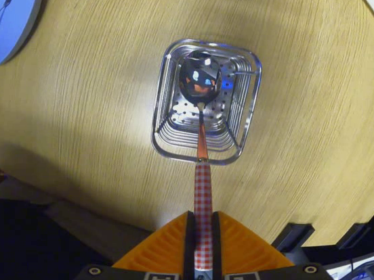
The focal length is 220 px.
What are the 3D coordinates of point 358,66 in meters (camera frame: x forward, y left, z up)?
(0.220, -0.233, 0.113)

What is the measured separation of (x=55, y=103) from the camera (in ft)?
0.93

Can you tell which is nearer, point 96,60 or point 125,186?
point 96,60

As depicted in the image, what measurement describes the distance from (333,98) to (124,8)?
1.001ft

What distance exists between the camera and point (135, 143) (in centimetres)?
29.6

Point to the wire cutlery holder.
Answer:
(239, 106)

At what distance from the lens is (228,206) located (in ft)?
1.07

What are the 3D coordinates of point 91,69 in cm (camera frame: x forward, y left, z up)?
(26.1, 12.8, 10.3)

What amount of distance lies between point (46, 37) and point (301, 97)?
1.227ft

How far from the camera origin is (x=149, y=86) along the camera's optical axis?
0.26 meters

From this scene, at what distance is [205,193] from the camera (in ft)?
0.48

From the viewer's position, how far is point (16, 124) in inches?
11.99

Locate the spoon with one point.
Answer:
(202,143)

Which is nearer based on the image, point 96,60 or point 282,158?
point 96,60

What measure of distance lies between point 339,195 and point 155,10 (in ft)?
1.40

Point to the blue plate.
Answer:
(22,1)

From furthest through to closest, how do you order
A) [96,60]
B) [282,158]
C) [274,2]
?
[282,158], [96,60], [274,2]

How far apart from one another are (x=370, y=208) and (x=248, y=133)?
344mm

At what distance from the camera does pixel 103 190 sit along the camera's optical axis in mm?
335

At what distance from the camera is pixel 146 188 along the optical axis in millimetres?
324
